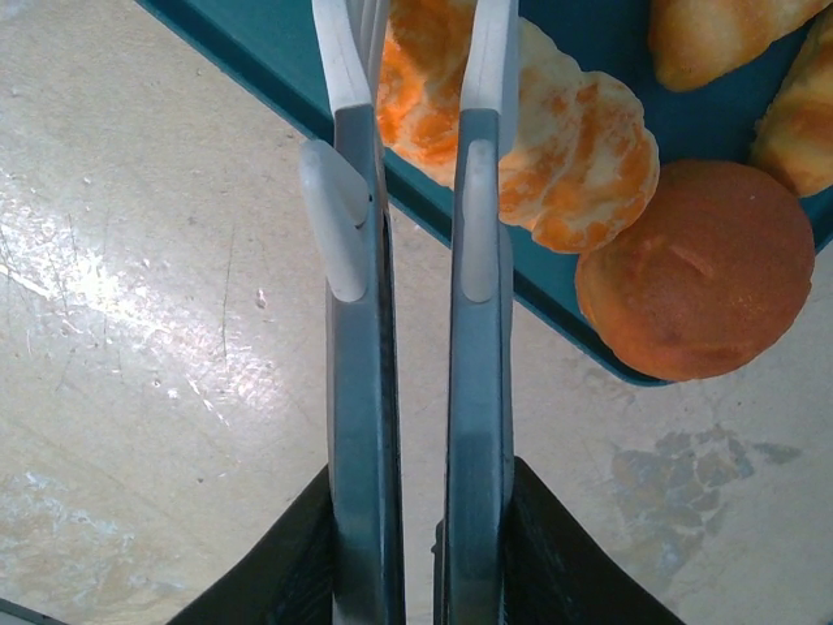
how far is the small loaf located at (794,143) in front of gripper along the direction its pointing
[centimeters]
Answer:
14.2 cm.
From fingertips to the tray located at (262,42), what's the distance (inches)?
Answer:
6.6 in.
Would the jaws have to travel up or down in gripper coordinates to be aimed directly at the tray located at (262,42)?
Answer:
Up.
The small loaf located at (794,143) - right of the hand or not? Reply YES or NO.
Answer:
YES.
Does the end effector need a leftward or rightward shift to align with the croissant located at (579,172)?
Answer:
Right.
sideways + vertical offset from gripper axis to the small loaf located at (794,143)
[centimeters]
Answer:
14.7 cm right, then 3.8 cm up.
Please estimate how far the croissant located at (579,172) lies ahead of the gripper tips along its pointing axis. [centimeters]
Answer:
10.1 cm.
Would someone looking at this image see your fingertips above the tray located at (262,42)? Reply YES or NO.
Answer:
NO.
